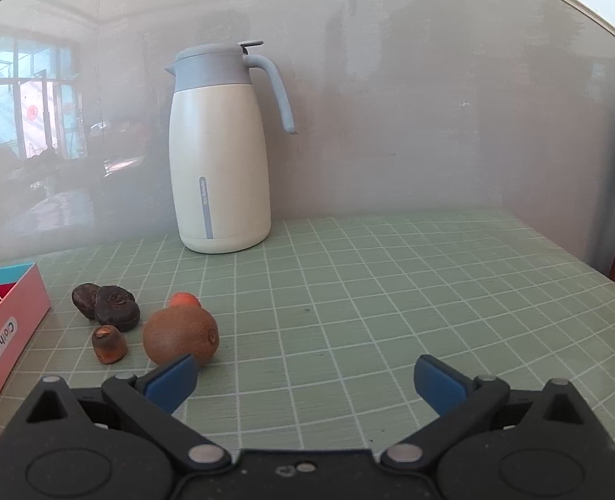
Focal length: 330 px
Question: Kindly provide the distance between the green mat at (360, 296) and the jug at (220, 152).
Answer: Around 22.8 centimeters.

Question: What is the distance between the camera and the jug at (220, 152)?
Answer: Around 37.4 centimeters.

Question: The green mat at (360, 296) — depth?
Answer: Around 32.3 centimeters.

Question: Determine whether the spot at pixel (92, 77) or the spot at pixel (439, 124) is closer to the camera.
Answer: The spot at pixel (92, 77).

Question: Which object lies further away from the lens, the spot at pixel (440, 249) or the spot at pixel (445, 355)?
Answer: The spot at pixel (440, 249).

Question: Let me know the depth of the spot at pixel (461, 312).
Answer: Around 29.2 centimeters.

Question: At what distance from the camera does the spot at pixel (371, 364) appear?
Answer: Around 23.7 centimeters.

Question: Range to the spot at pixel (378, 370)?
Answer: Around 23.1 centimeters.

